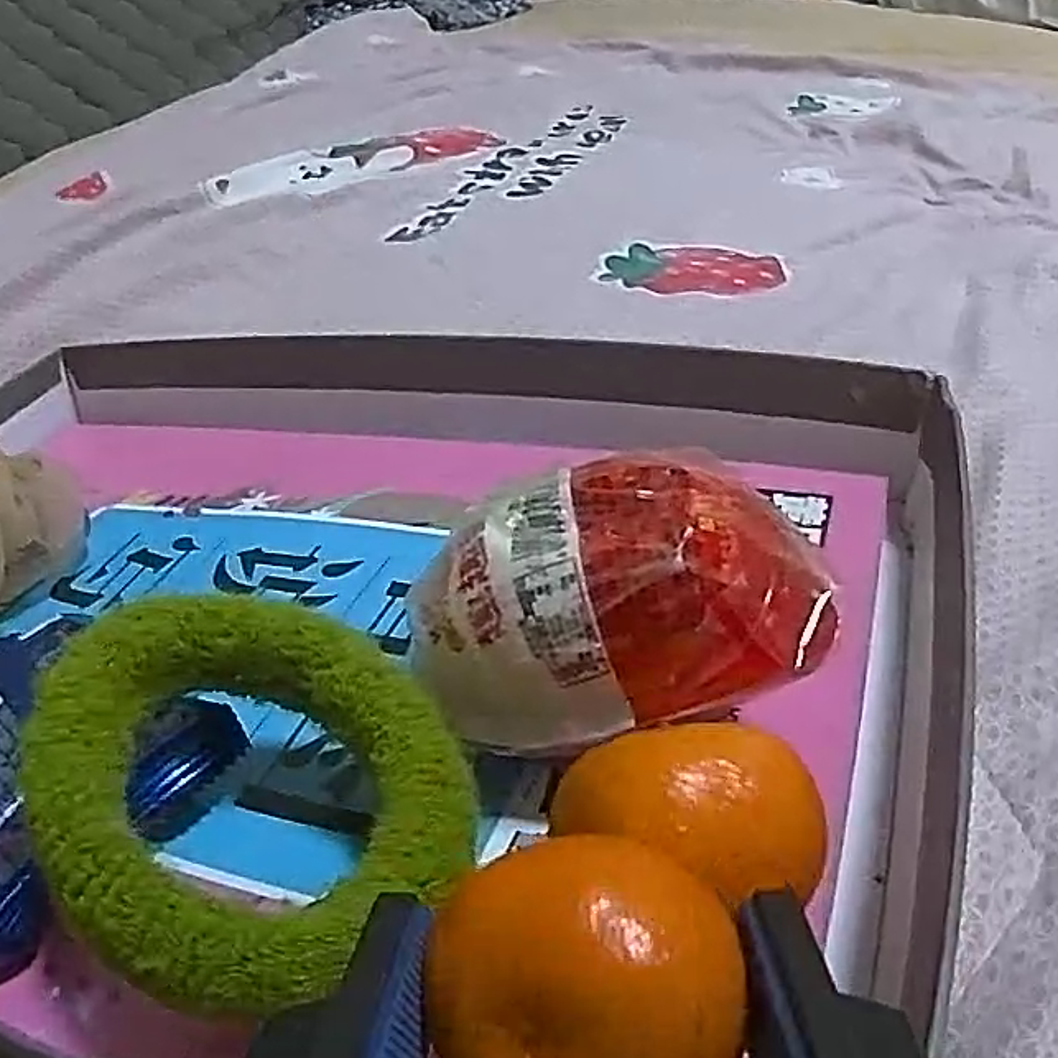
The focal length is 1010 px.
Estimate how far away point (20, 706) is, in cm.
16.5
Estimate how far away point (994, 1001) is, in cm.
14.2
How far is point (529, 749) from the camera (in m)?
0.168
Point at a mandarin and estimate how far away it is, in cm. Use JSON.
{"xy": [586, 968], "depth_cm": 9.9}
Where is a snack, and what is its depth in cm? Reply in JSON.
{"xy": [632, 589], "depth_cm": 15.5}
